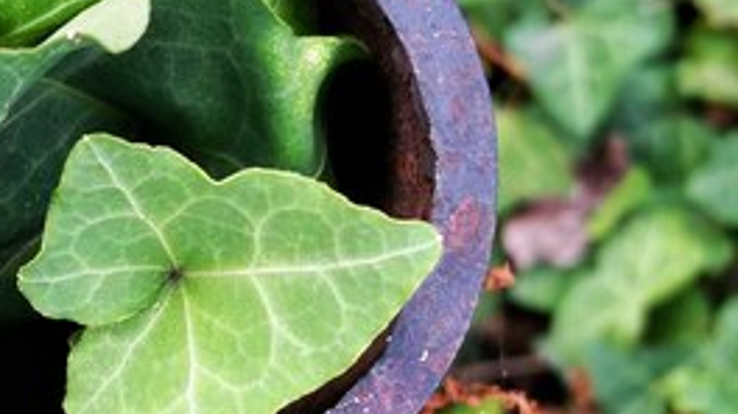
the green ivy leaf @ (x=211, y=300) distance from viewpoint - 0.32 metres
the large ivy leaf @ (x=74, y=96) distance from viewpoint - 0.33 metres
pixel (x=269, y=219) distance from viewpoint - 0.31 metres
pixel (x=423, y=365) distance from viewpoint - 0.32 metres
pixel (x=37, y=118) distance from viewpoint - 0.33 metres
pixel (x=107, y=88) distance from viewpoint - 0.34 metres
